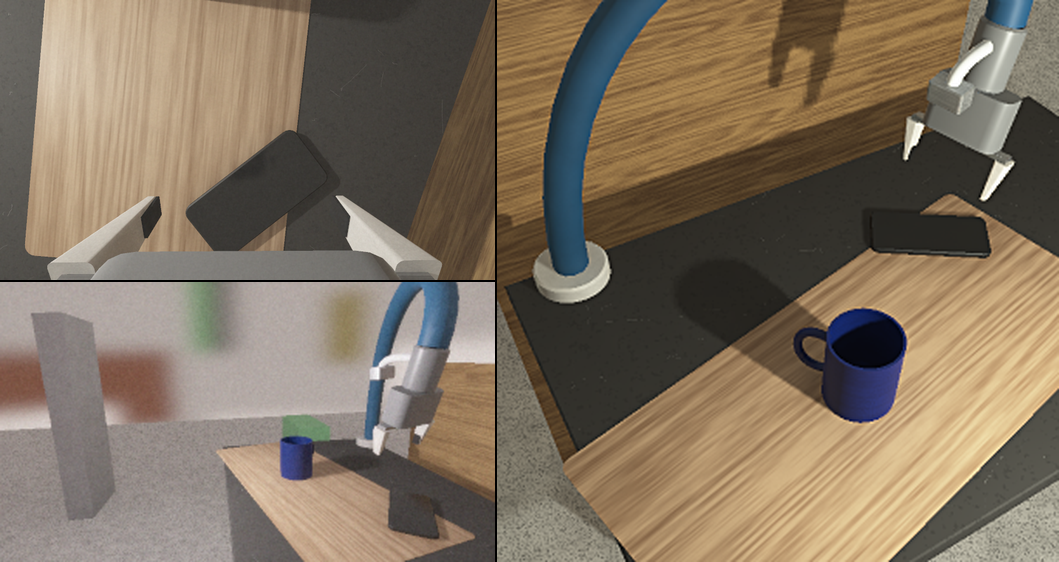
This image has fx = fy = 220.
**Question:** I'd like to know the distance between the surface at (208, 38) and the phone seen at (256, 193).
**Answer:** 7.1 inches

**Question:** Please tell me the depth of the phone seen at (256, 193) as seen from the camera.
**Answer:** 9.3 inches

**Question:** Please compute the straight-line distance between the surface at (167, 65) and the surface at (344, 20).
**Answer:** 8.0 inches

